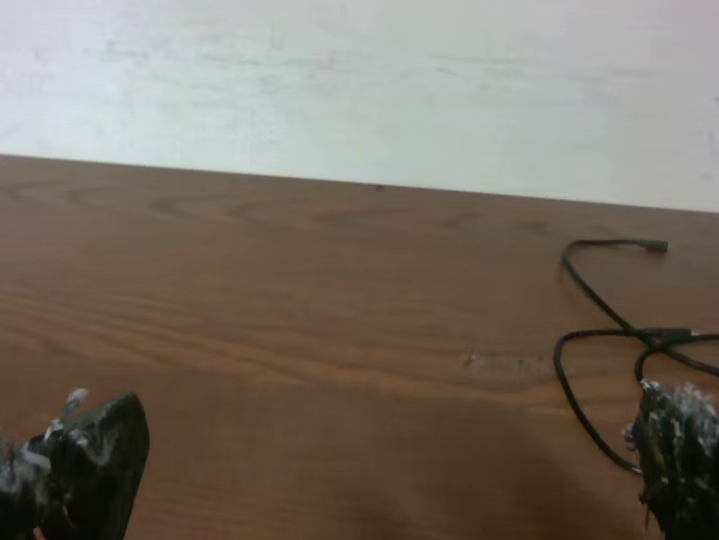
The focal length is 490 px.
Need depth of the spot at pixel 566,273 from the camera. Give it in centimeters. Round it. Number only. 44
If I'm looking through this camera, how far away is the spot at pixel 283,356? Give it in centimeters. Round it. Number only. 35
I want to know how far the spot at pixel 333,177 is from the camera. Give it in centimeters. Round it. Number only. 61
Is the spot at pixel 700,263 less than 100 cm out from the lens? yes
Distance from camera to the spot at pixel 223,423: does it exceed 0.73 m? no
